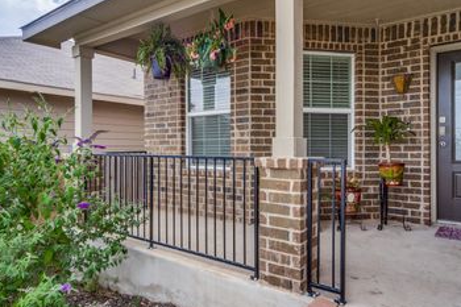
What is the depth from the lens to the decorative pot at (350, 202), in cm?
357.4
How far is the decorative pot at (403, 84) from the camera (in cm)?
369.7
